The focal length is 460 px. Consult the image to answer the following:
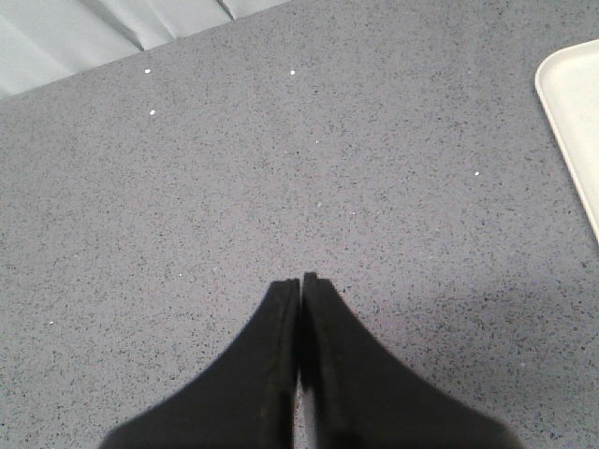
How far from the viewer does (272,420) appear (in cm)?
6.4

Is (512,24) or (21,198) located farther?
(21,198)

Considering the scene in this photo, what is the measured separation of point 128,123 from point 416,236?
0.394m

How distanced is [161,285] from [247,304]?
100 mm

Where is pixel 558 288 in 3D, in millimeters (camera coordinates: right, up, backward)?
(190, -63, -341)

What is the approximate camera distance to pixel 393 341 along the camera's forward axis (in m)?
0.364

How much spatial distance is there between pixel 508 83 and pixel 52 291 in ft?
1.685

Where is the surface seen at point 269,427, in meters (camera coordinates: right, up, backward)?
(-0.004, -0.030, -0.061)

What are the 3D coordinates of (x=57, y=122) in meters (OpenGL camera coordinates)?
(-0.334, 0.112, -0.637)

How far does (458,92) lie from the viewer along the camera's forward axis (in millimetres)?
445

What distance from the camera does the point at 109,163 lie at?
566mm

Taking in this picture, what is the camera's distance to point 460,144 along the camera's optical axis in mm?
419

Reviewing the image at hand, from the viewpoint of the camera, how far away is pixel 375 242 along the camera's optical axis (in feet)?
1.329

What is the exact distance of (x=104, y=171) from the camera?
0.563 m

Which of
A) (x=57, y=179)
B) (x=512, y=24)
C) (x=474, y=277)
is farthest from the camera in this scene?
(x=57, y=179)

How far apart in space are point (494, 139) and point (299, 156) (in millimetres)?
185

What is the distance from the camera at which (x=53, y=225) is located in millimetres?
551

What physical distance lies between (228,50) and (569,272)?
1.474ft

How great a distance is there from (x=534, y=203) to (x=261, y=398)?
365 mm

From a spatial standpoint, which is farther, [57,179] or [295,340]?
[57,179]

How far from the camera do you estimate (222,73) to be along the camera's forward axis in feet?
1.870

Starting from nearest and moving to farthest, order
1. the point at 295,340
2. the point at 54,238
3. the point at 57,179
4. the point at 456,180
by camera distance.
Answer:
the point at 295,340
the point at 456,180
the point at 54,238
the point at 57,179

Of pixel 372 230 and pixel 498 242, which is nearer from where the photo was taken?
pixel 498 242
